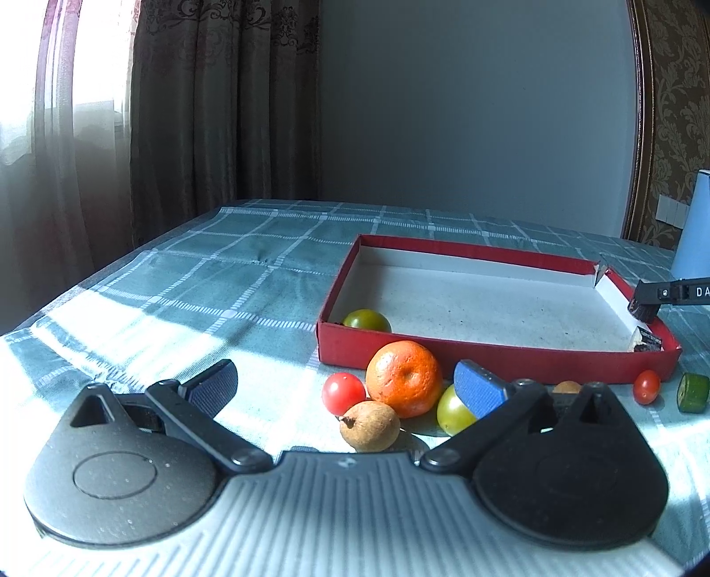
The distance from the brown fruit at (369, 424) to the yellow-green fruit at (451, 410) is 4.5 cm.
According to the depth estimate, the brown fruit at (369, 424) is 15.2 cm from the camera.
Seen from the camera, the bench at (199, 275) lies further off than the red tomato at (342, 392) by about 16.9 cm.
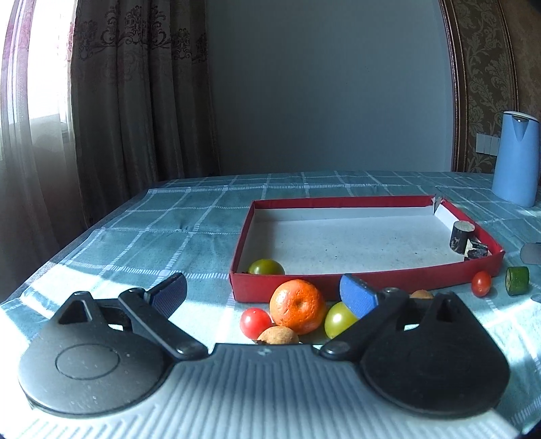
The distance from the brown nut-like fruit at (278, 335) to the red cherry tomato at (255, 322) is 2.6 cm.
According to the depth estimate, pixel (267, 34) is 107.1 cm from the camera.
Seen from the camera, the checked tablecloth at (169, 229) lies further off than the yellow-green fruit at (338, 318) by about 22.0 cm.
